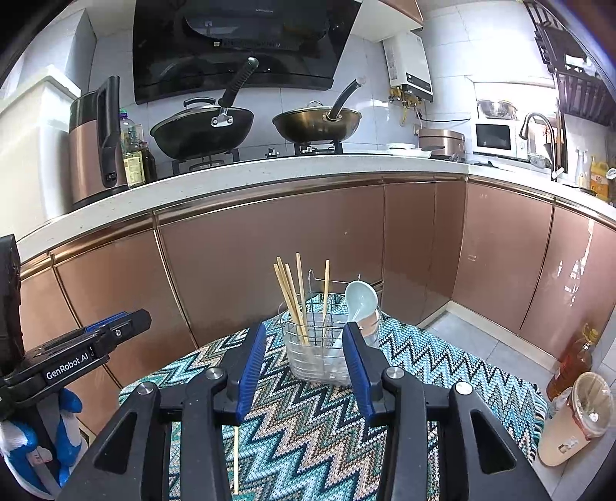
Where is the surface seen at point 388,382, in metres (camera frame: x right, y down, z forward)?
(0.029, 0.039, 0.071)

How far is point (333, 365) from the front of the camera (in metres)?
0.331

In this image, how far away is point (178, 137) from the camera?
496 millimetres

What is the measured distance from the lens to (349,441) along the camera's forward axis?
25.6cm

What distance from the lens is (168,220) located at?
37.7cm

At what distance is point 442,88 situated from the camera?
1080 mm

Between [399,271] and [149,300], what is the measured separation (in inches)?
29.01

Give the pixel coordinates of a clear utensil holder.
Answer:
(320, 358)

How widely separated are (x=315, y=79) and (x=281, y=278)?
1.032 metres

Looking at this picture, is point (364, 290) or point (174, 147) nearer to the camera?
point (364, 290)

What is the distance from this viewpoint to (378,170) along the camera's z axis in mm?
564

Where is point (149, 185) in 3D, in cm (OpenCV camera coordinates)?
(-27.0, -14.4, 33.1)

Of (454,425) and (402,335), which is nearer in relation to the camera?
(454,425)

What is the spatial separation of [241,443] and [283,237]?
15.85 inches

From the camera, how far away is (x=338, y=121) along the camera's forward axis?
0.651 metres

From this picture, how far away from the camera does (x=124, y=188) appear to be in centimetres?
37.7

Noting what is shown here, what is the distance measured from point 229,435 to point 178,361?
20.8 cm

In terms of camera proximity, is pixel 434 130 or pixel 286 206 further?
pixel 434 130

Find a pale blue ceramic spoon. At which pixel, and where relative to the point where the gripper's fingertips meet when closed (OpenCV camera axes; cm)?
(360,303), offset (7.4, 1.0, 17.9)
